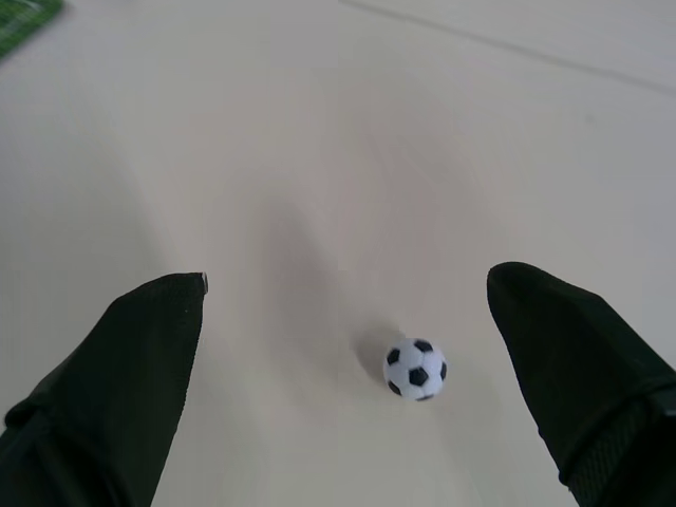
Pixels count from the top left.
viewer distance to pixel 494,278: 9.8 centimetres
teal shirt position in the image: teal shirt not found
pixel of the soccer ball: 414,369
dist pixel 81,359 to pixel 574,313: 8.0 centimetres
